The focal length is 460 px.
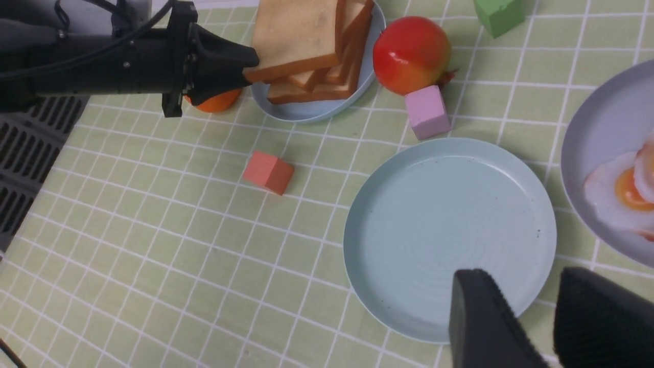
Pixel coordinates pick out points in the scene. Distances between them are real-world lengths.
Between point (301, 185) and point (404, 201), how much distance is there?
12.9cm

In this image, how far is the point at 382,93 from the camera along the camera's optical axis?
1.719ft

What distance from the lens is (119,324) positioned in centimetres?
57.4

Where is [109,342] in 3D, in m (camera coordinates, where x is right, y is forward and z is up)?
(-0.279, 0.571, -0.183)

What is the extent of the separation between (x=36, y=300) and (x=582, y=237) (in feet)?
2.32

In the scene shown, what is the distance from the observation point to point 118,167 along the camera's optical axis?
0.70m

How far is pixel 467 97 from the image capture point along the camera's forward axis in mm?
472

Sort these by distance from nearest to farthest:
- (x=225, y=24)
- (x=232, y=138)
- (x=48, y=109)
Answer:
(x=232, y=138) → (x=225, y=24) → (x=48, y=109)

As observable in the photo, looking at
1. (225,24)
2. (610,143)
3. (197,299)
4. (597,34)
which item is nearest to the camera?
(610,143)

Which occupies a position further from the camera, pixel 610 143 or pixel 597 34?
pixel 597 34

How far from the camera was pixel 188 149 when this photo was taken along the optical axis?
64.7 cm

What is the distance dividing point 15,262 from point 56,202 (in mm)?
112

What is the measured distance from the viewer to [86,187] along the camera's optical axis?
724 millimetres

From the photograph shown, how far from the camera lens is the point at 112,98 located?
0.79m

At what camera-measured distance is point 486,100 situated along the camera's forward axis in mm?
462

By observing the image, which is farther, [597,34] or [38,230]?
[38,230]

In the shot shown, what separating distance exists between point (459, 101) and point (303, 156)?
0.18m

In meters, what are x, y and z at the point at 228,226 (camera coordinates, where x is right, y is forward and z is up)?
(-0.131, 0.557, -0.040)

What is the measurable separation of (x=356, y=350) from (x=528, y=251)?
6.85 inches

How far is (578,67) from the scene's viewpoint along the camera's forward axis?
1.409 feet

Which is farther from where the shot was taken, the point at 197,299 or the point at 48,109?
the point at 48,109

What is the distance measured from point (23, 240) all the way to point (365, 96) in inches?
23.88

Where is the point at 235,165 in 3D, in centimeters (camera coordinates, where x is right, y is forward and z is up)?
(-12.9, 59.1, 3.4)
